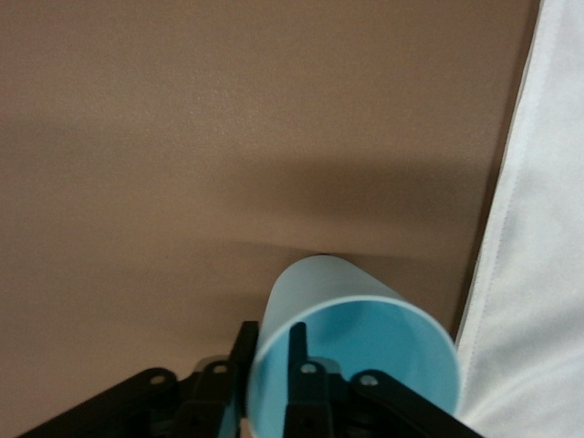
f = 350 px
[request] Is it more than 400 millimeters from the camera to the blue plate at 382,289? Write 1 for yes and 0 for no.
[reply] This image doesn't seem to have a blue plate in it.
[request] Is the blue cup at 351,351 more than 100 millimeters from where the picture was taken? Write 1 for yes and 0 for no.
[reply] 1
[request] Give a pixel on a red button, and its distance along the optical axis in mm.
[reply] I can't see the red button here.
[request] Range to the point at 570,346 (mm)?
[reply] 208 millimeters.
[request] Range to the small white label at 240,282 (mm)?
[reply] I'd need a view that shows the small white label, and this one doesn't.
